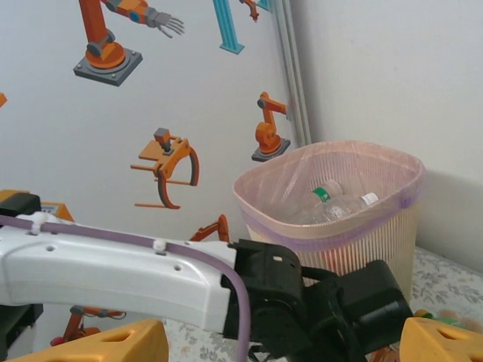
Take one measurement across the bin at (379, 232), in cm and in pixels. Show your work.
True span ≈ 27.8 cm
Edge pixels: (246, 172), (416, 230)
Span in pixels = √((416 - 246)² + (230 - 172)²) = 180 px
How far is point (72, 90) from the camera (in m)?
0.622
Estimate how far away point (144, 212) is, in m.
0.767
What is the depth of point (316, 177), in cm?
64.7
